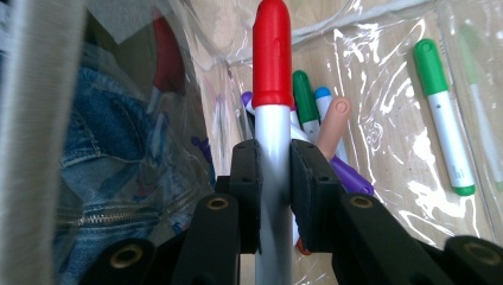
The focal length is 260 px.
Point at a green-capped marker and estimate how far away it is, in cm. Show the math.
Location: (443, 112)
Edge pixels: (422, 41), (465, 195)
Size in the image = sqrt((465 - 422)**2 + (195 - 41)**2) = 160 px
True size ~ 13.3 cm
Distance = focal length * true size / size in the image = 260 * 13.3 / 160 = 21.6 cm
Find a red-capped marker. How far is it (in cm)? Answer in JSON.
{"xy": [272, 58], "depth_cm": 12.2}
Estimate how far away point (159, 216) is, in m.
0.250
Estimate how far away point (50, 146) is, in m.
0.052
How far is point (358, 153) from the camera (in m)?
0.234
